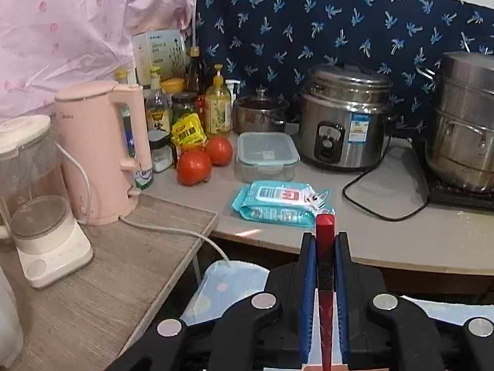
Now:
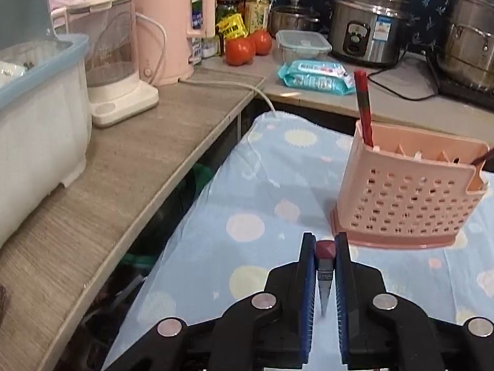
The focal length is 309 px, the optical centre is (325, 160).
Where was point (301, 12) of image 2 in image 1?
[268, 106]
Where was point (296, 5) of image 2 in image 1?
[262, 97]
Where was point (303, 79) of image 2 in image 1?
[263, 212]
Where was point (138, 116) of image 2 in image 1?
[72, 276]
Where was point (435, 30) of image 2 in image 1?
[421, 111]
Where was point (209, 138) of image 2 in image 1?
[144, 322]
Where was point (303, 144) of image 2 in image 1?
hidden
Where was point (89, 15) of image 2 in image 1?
out of view
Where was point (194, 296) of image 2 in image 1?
out of view
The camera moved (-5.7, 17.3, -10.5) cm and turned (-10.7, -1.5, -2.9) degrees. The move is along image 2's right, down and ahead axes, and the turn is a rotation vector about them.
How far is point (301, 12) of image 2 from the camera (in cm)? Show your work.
In image 1: (268, 106)
Lens distortion: too large to triangulate
Depth by eye ≈ 100.9 cm
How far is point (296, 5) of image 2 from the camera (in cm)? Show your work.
In image 1: (262, 97)
Lens distortion: too large to triangulate
Depth by eye ≈ 103.2 cm
